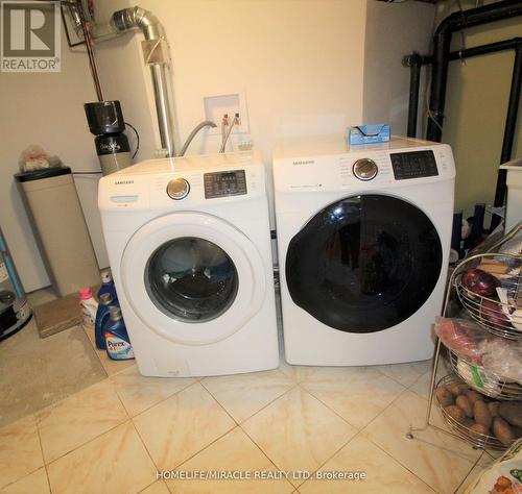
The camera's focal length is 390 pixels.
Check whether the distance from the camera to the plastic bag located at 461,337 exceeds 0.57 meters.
Yes
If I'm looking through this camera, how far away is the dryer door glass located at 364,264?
1.54 meters, roughly.
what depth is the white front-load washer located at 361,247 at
It's about 1.50 meters away.
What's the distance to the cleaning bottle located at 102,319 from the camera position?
I'd say 1.95 meters.
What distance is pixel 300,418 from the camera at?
Approximately 1.56 meters.
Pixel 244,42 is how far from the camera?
Estimated at 1.98 meters.
